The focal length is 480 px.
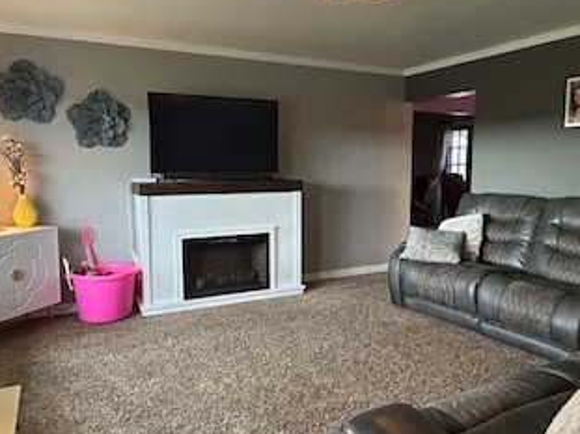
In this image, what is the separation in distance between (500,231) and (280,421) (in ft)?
8.41

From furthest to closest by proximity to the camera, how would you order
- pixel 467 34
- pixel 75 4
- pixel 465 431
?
1. pixel 467 34
2. pixel 75 4
3. pixel 465 431

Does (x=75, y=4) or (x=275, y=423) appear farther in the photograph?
(x=75, y=4)

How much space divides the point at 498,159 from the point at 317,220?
1.88m

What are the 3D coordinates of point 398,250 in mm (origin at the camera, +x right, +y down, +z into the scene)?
(938, 287, 4099)

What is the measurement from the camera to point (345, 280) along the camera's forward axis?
16.6ft

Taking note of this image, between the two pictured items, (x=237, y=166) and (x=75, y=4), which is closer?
(x=75, y=4)

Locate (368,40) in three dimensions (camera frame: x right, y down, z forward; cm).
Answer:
(69, -153, 414)

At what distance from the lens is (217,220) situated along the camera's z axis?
4214 millimetres

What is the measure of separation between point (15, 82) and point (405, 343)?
11.2ft

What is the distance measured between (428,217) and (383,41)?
3833mm

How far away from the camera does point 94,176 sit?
411 cm

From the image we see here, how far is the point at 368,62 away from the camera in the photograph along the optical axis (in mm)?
5031

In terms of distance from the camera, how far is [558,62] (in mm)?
3864

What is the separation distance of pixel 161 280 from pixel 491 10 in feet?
10.6

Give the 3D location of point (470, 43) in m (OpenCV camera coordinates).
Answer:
(1.64, -1.56, 4.25)

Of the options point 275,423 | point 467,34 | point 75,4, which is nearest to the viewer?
point 275,423

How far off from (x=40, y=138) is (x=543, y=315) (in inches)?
152

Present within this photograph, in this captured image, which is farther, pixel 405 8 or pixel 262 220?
pixel 262 220

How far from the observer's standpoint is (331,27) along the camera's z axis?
3757 millimetres

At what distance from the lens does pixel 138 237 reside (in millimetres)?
4019

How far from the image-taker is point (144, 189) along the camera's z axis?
12.8ft

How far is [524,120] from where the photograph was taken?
4.17 m
